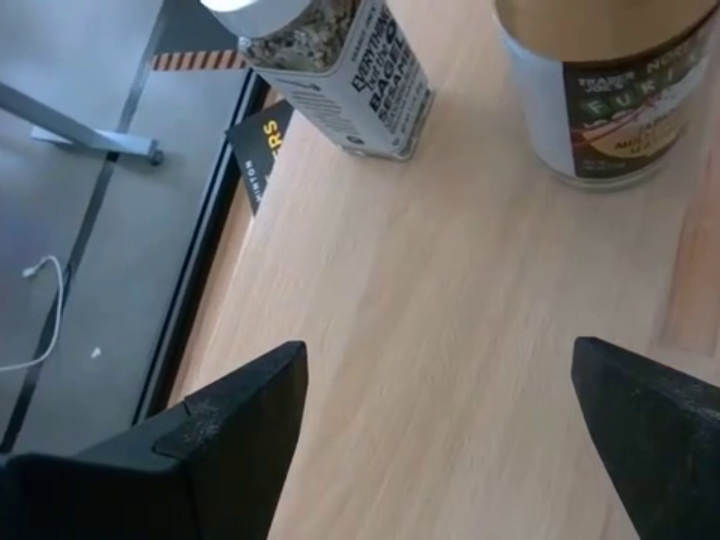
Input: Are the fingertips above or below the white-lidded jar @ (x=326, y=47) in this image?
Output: below
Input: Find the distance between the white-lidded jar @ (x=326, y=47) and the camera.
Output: 159 millimeters
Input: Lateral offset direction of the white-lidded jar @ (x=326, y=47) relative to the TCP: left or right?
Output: left
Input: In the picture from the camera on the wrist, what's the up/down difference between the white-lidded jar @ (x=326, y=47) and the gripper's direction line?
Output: up by 71 millimeters
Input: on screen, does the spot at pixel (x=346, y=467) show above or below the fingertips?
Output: below
